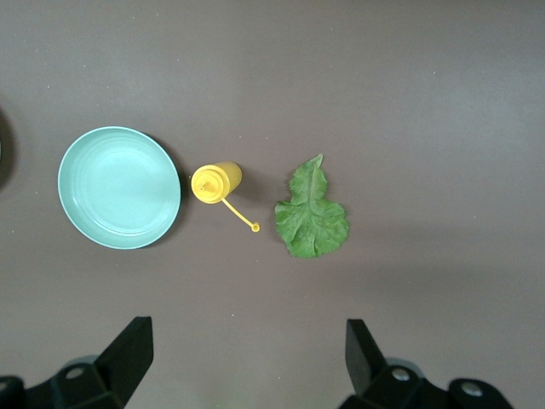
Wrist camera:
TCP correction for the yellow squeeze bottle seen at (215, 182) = 5.7 cm to the left, then 6.0 cm up
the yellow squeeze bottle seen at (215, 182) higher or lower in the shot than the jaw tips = higher
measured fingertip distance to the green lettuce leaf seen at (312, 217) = 38.7 cm
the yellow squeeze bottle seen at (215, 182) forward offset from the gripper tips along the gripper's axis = 23.8 cm
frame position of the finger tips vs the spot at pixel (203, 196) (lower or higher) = lower
